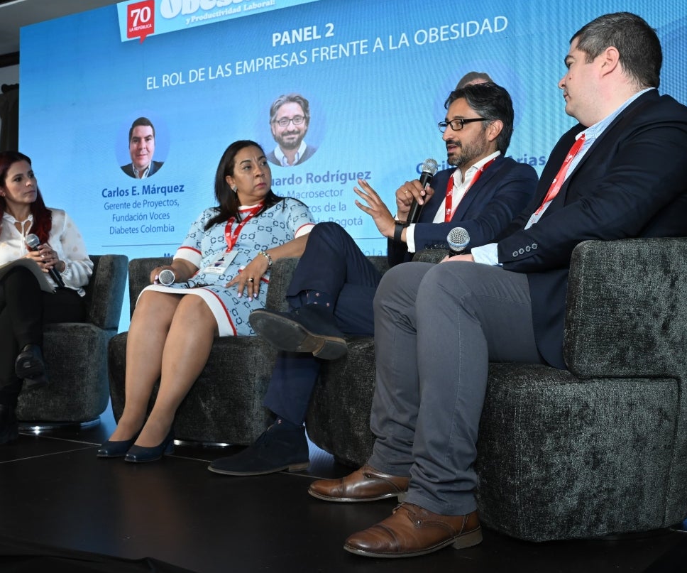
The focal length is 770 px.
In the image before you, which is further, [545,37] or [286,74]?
[286,74]

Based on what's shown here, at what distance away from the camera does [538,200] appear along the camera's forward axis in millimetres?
2032

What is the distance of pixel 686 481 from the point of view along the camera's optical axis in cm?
172

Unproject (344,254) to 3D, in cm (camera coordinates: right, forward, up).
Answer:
(0, 231, 10)

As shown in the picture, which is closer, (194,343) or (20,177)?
(194,343)

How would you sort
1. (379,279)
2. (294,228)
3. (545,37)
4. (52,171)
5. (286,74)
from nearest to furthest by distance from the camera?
1. (379,279)
2. (294,228)
3. (545,37)
4. (286,74)
5. (52,171)

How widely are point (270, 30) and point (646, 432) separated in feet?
12.9

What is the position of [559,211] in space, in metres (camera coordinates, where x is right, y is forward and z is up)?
(0.47, 1.67, 0.16)

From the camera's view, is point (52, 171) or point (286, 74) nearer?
point (286, 74)

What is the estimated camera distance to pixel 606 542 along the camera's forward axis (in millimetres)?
1665

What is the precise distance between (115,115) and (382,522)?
4851 millimetres

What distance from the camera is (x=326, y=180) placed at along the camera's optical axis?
4646mm

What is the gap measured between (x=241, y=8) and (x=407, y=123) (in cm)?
153

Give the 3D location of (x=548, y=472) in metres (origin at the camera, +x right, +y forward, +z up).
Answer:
(0.42, 1.59, -0.38)

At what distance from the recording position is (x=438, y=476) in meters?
1.55

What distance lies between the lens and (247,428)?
266 cm

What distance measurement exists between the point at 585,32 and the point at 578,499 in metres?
1.10

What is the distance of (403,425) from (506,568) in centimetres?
44

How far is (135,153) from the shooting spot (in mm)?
5599

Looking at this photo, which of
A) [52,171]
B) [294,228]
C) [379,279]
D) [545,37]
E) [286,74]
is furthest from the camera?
[52,171]

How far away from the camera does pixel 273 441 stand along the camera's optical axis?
7.59 ft

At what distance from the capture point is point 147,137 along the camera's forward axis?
552cm

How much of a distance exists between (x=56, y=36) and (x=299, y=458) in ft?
16.1
